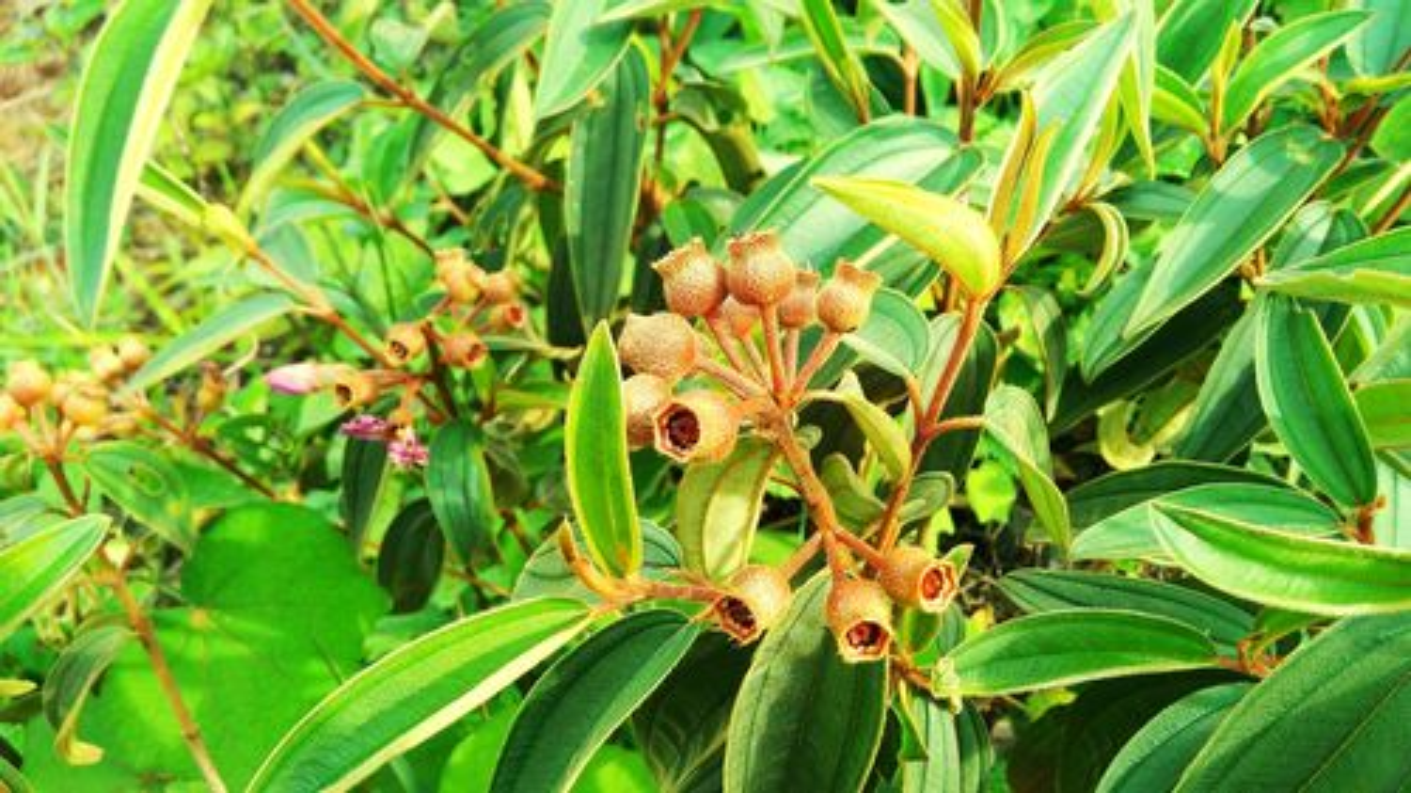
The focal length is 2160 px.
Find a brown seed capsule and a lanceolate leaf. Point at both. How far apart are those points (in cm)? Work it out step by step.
Brown seed capsule: pixel (859, 619), depth ≈ 23.7 cm
Lanceolate leaf: pixel (605, 187), depth ≈ 36.0 cm
Offset in the image plane ≈ 6.8 cm
Depth offset = 36.0 - 23.7 = 12.3 cm
Straight-line distance = √(offset in the image plane² + depth offset²) = √(6.8² + 12.3²) = 14.1 cm
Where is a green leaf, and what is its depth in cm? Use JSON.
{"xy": [416, 695], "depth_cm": 24.0}
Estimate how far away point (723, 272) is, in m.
0.244
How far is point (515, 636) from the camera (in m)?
0.245
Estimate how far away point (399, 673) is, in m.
0.242
